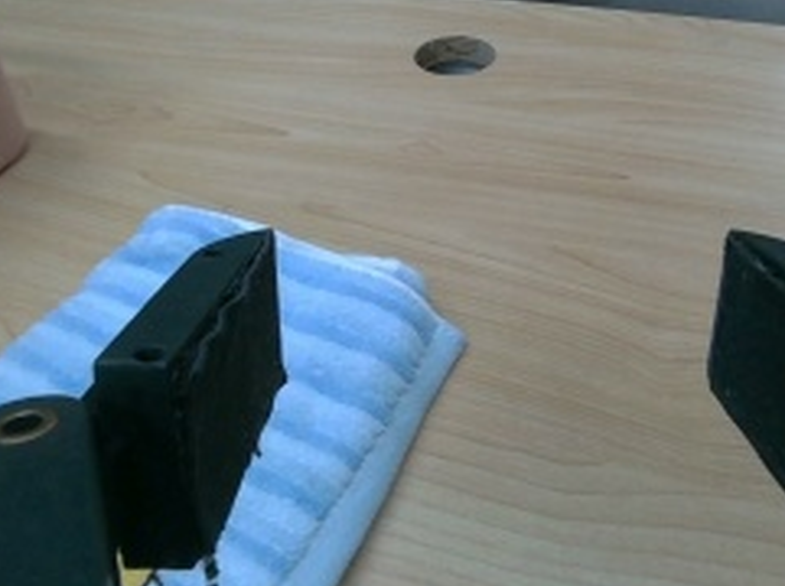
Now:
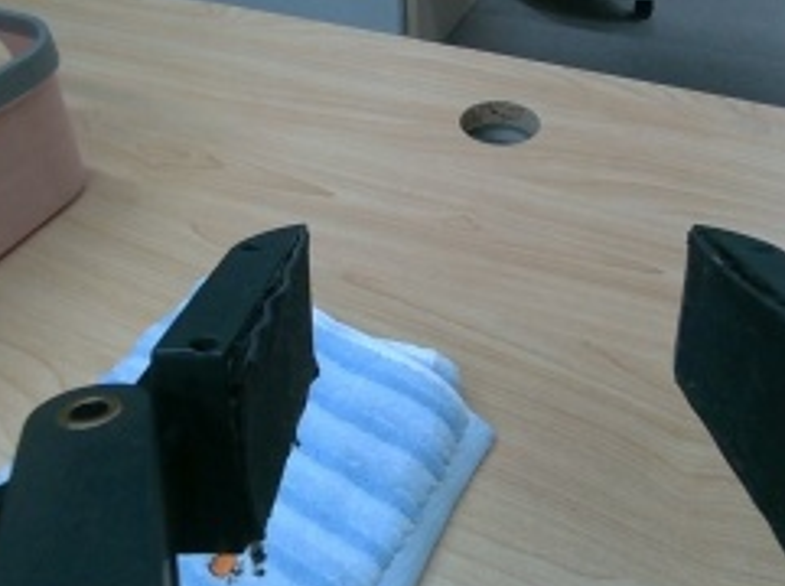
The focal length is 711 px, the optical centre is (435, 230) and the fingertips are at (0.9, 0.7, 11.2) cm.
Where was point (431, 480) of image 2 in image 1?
[400, 382]
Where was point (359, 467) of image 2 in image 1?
[324, 375]
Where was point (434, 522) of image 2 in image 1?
[407, 423]
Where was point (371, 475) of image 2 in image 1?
[337, 382]
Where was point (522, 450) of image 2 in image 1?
[496, 353]
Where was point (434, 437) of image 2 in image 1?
[401, 340]
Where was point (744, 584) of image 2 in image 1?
[731, 456]
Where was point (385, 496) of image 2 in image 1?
[353, 401]
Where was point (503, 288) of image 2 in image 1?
[466, 204]
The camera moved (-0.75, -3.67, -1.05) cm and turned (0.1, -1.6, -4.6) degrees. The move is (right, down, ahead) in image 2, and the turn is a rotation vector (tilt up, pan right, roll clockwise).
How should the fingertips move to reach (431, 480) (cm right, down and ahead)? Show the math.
Same point in image 1: (400, 382)
Lens distortion: small
With the camera's turn undone = (400, 382) rotated by (-0.1, 1.6, 4.6) degrees = (408, 381)
Shift in y = 381 − 480 = -99 px
Pixels from centre = 381 − 230 = 151 px
Depth = (focal length × move down − pixels from centre × move ahead) / shift = (711 × (-3.67) − 151 × (-1.05)) / (-99) = (-2609.37 − (-158.55)) / (-99) = -2450.82 / (-99) = 24.8 cm
Right of the camera = (x − centre x) × depth / focal length = (431 − 435) × 24.8 / 711 = -0.1 cm
Down from the camera = (y − centre y) × depth / focal length = (480 − 230) × 24.8 / 711 = 8.7 cm
Offset = (right, down, depth) − fingertips = (-0.1, 8.7, 24.8) − (0.9, 0.7, 11.2) = (-1.0, 8.0, 13.6) cm
Is that point where the fingertips would close? no
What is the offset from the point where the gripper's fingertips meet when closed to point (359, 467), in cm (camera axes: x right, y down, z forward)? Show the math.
Same point in image 1: (324, 375)
Lens distortion: small
With the camera's turn undone = (324, 375) rotated by (-0.1, 1.6, 4.6) degrees = (333, 367)
Shift in y = 367 − 467 = -100 px
Pixels from centre = 367 − 230 = 137 px
Depth = (focal length × move down − pixels from centre × move ahead) / shift = (711 × (-3.67) − 137 × (-1.05)) / (-100) = (-2609.37 − (-143.85)) / (-100) = -2465.52 / (-100) = 24.7 cm
Right of the camera = (x − centre x) × depth / focal length = (359 − 435) × 24.7 / 711 = -2.6 cm
Down from the camera = (y − centre y) × depth / focal length = (467 − 230) × 24.7 / 711 = 8.2 cm
Offset = (right, down, depth) − fingertips = (-2.6, 8.2, 24.7) − (0.9, 0.7, 11.2) = (-3.5, 7.5, 13.5) cm
Is that point where the fingertips would close? no
